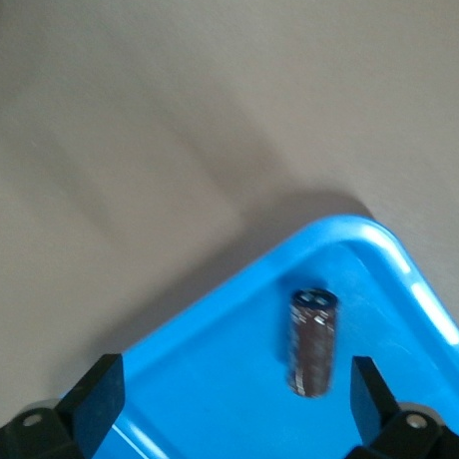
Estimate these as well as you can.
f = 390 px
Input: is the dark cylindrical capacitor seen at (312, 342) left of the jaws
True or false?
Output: False
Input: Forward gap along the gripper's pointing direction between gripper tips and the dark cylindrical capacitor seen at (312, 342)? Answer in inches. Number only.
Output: 2.3
